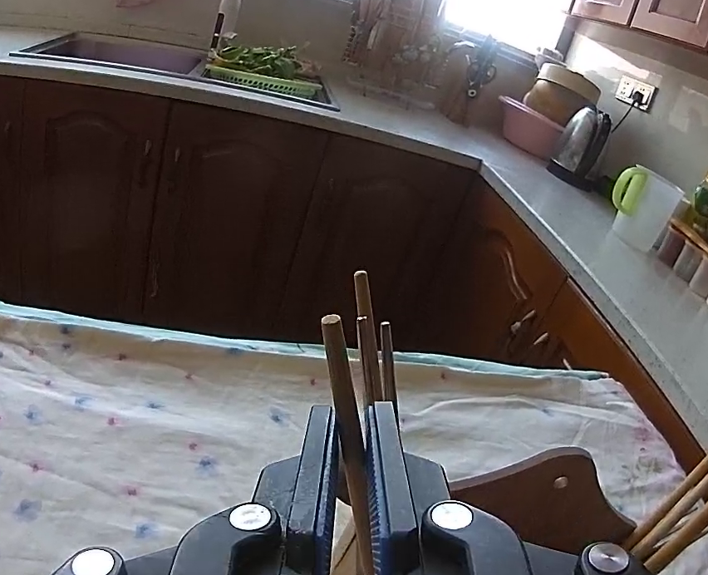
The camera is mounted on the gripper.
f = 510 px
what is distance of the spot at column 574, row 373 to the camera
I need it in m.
0.571 m.

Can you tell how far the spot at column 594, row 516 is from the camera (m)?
0.193 m.

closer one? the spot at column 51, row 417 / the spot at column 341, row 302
The spot at column 51, row 417.

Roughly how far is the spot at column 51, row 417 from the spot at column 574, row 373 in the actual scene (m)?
0.545 m.

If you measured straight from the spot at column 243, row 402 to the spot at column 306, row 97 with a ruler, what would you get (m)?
0.929 m.

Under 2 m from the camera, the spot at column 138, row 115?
Yes.

